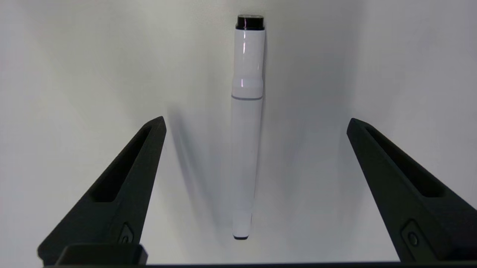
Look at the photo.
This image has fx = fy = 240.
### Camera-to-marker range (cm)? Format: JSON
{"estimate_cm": 12.3}

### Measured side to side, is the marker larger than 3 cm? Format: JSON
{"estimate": false}

